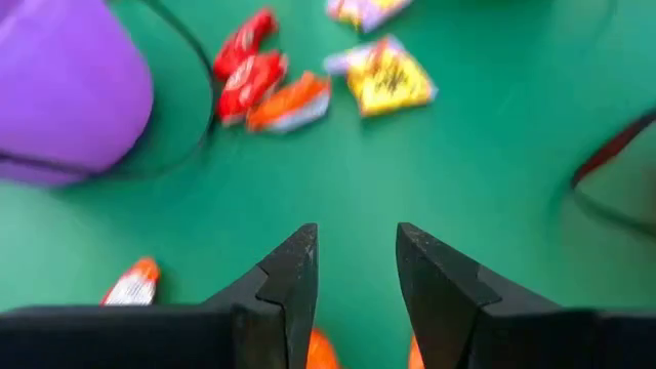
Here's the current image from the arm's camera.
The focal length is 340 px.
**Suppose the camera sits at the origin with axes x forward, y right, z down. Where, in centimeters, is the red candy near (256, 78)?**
(28.5, -6.0, -8.9)

